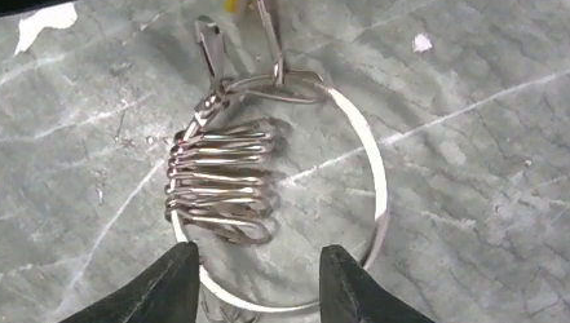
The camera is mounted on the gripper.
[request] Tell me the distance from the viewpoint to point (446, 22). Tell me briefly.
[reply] Maybe 0.197 meters.
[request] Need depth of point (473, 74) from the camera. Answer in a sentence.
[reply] It's roughly 0.196 meters from the lens.
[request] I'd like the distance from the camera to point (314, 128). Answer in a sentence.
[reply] Its depth is about 0.210 meters.
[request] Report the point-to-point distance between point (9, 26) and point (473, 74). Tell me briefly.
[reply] Straight line: 0.189 meters.
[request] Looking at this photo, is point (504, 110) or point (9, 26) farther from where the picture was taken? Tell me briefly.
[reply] Looks like point (9, 26).
